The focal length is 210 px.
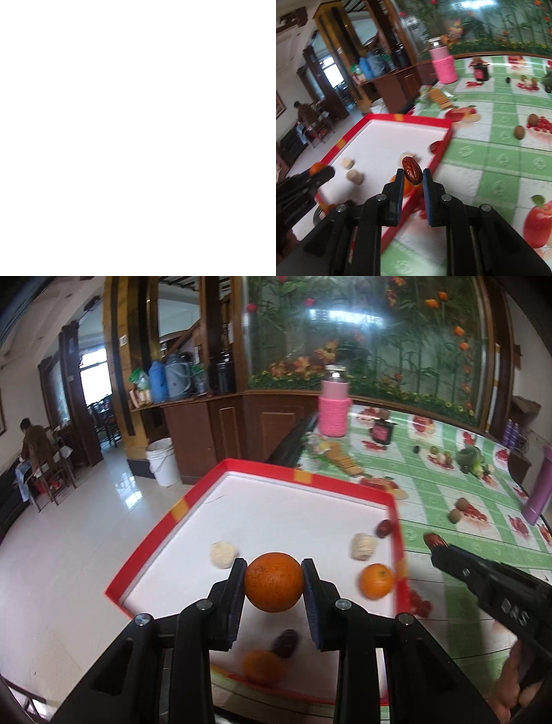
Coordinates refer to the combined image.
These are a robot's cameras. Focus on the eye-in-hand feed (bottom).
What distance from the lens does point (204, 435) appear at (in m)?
1.392

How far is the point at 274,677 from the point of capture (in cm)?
11.0

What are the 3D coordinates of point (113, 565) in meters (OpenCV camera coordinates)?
(-1.063, 0.366, 1.078)

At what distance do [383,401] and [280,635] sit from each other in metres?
1.385

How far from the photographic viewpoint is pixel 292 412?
4.250 feet

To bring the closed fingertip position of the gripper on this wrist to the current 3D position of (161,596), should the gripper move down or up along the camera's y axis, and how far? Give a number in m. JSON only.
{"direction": "down", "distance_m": 0.050}

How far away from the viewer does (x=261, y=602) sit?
0.097 m

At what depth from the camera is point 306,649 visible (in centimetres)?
14.5

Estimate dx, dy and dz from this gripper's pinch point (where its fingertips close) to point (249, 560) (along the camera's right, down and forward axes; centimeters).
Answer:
(-2.5, 1.8, 8.4)

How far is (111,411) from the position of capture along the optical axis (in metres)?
2.712

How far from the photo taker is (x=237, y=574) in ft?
0.330

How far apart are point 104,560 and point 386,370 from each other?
2.267 meters

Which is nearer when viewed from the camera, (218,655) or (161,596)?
(218,655)

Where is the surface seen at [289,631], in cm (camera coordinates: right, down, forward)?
(1.2, 9.6, 14.8)

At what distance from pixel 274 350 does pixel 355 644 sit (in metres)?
1.529

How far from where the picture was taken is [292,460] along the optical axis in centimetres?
39.9

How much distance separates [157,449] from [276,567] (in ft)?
6.444

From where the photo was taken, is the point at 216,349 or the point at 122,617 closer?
the point at 122,617

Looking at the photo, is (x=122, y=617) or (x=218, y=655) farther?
(x=122, y=617)

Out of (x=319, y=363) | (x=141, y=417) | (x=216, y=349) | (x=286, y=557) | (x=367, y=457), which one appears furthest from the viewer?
(x=141, y=417)

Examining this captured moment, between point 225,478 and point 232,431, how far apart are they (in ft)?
4.075

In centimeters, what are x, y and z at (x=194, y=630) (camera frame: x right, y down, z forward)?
(-2.7, 4.2, 6.1)

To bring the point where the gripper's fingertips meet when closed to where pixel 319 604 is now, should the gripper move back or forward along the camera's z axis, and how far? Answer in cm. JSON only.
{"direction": "back", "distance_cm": 5.2}

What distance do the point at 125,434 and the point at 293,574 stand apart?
2304 millimetres

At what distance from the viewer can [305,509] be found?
0.278 m

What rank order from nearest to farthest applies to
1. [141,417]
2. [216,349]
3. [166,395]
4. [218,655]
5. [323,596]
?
[323,596]
[218,655]
[216,349]
[166,395]
[141,417]

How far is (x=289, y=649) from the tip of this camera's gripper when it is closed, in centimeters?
7.2
